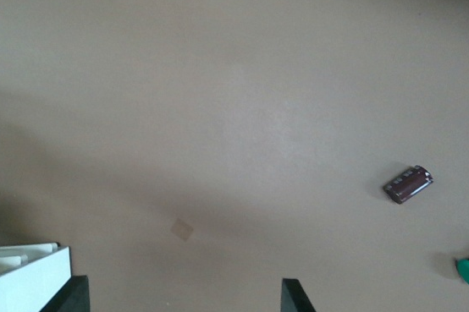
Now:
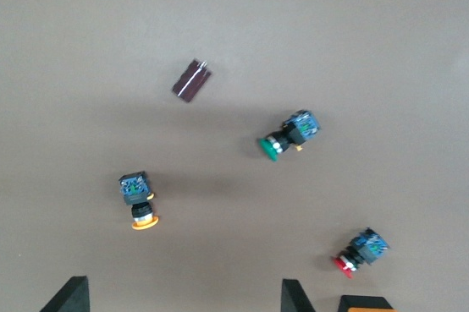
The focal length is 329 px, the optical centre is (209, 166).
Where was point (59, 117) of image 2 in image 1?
[265, 181]
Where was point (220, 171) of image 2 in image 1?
[406, 279]
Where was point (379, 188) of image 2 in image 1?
out of view
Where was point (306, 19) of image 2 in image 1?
out of view
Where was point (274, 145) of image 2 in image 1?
out of view
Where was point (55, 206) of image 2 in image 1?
[225, 265]
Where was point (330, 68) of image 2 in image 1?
out of view
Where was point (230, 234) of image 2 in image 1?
out of view
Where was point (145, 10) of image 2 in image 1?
[380, 110]
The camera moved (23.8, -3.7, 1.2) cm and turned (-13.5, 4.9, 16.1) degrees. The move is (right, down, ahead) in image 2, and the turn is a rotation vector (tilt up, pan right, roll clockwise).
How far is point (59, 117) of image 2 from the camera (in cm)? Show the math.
In image 1: (265, 181)
Lens distortion: small
With the camera's turn undone = (265, 181) rotated by (13.5, -4.9, -16.1) degrees = (229, 91)
Parallax in x = 229 - 59 = 170 px
Pixels from centre = 229 - 209 = 20 px
Depth = (focal length × move right - pixels from centre × move ahead) / parallax = (329 × 23.8 - 20 × 1.2) / 170 = (7830.2 - 24) / 170 = 7806.2 / 170 = 45.9 cm
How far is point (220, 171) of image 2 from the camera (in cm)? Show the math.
In image 1: (406, 279)
Lens distortion: small
With the camera's turn undone = (406, 279) rotated by (13.5, -4.9, -16.1) degrees = (376, 145)
Parallax in x = 376 - 220 = 156 px
Pixels from centre = 376 - 209 = 167 px
Depth = (focal length × move right - pixels from centre × move ahead) / parallax = (329 × 23.8 - 167 × 1.2) / 156 = (7830.2 - 200.4) / 156 = 7629.8 / 156 = 48.9 cm
